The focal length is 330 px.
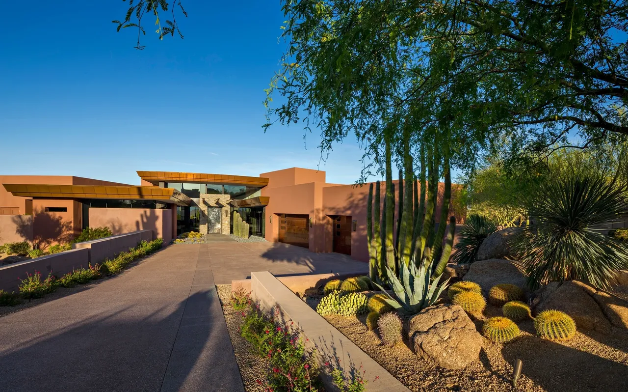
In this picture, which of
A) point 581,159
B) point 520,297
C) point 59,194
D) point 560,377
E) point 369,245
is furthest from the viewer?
point 59,194

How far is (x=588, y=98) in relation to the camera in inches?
175

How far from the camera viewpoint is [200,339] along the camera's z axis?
18.0 feet

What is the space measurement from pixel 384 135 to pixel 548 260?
147 inches

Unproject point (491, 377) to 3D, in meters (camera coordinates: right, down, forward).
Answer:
(1.99, 2.02, 3.66)

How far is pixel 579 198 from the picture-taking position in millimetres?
5418

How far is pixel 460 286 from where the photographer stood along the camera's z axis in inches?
230

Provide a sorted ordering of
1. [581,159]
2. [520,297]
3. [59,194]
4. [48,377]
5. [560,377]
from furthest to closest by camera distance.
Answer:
[59,194] → [581,159] → [520,297] → [48,377] → [560,377]

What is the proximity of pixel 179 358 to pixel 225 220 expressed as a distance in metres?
27.3

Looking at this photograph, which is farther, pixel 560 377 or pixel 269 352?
pixel 269 352

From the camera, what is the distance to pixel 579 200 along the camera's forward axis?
5422 millimetres

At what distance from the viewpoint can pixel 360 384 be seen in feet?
10.1

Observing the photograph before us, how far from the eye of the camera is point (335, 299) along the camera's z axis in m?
6.69

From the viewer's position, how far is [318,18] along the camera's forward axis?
4.60m

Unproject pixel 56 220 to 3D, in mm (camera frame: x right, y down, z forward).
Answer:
(-15134, 1457, 19266)

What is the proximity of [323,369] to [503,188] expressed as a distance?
15.0 meters

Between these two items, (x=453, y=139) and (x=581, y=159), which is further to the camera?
(x=581, y=159)

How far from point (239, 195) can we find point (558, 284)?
91.6ft

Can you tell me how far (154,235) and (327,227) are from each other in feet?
36.4

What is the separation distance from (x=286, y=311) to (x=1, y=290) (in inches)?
265

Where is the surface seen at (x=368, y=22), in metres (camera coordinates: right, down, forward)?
(0.62, -1.96, 3.70)

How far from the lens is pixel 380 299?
6086mm

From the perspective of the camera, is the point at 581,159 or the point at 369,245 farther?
the point at 581,159
